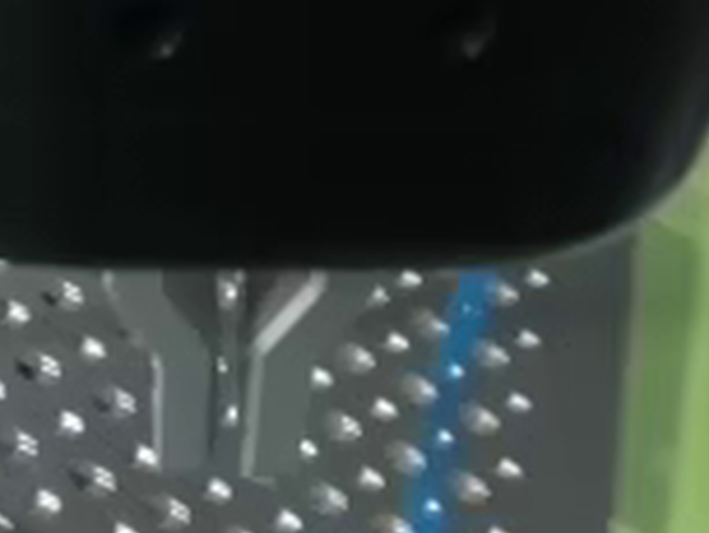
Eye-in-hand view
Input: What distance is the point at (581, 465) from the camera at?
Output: about 397 mm
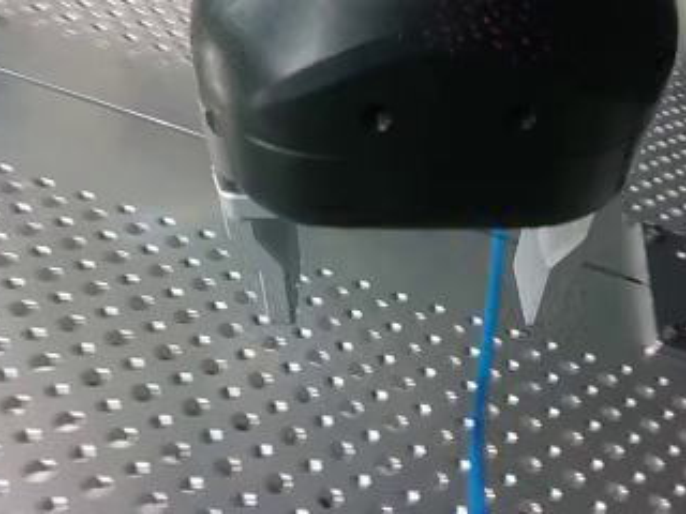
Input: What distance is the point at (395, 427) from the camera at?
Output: about 269 mm
